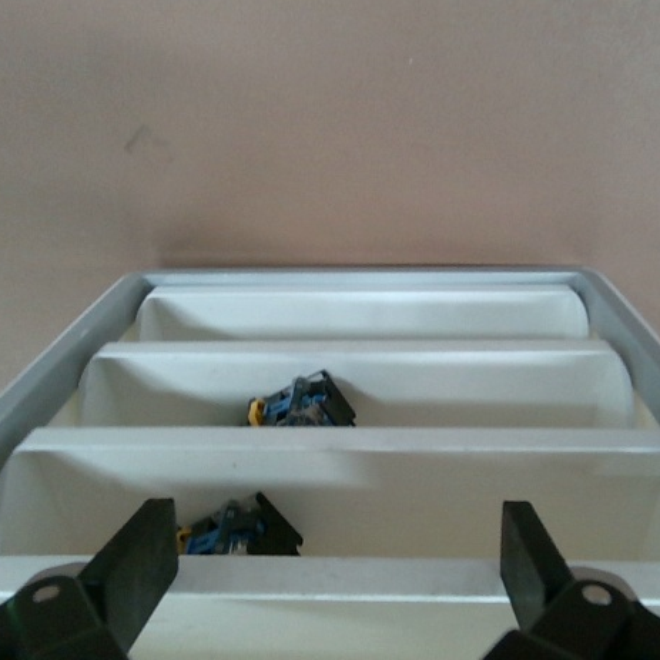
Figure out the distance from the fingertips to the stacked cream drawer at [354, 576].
1.4 centimetres in a straight line.
